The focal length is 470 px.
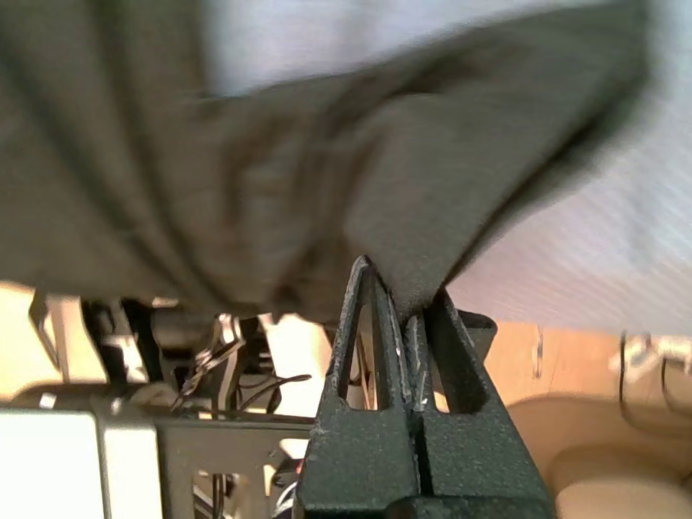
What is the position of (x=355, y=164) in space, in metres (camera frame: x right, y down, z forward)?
(0.004, -0.041, 0.203)

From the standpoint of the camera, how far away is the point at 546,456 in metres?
0.974

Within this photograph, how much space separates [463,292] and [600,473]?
0.889 meters

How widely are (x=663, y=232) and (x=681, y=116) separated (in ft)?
0.196

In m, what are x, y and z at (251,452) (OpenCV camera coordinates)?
(-0.083, 0.170, 0.409)

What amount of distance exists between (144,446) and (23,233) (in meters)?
0.218

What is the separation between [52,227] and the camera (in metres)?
0.284

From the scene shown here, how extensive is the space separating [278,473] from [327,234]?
0.880 feet

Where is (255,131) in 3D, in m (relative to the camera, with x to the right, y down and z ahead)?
(-0.042, -0.059, 0.216)

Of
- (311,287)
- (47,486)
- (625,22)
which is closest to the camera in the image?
(625,22)

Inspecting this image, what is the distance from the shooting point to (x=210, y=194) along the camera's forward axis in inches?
9.48

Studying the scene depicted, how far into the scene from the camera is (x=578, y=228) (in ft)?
0.790

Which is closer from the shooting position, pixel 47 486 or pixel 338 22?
pixel 338 22

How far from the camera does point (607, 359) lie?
0.873m

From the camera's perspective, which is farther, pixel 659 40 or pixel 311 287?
pixel 311 287

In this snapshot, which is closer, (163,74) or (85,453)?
(163,74)

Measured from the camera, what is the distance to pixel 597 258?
250 millimetres

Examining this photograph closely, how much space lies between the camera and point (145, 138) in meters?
0.244

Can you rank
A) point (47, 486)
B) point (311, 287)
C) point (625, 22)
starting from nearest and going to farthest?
point (625, 22) < point (311, 287) < point (47, 486)

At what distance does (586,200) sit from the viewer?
0.761 ft

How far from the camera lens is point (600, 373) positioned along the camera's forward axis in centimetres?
88.9

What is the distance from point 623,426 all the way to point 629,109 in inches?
36.42

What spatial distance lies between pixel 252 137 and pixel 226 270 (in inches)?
3.39
